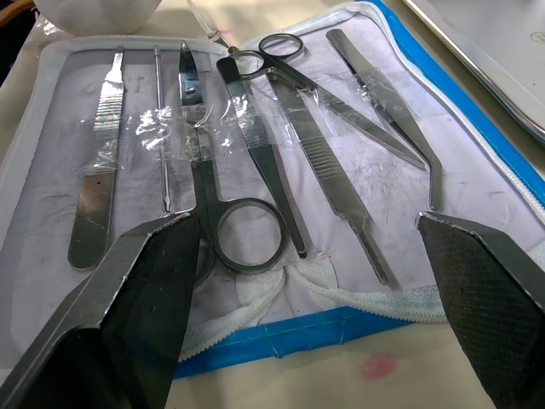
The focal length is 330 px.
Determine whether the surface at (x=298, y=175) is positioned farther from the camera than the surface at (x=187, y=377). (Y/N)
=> Y
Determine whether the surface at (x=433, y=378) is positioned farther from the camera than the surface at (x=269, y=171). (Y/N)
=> N
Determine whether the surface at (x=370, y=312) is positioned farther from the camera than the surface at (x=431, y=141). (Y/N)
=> N
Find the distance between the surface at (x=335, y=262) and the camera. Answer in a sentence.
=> The camera depth at the surface at (x=335, y=262) is 4.1 inches.
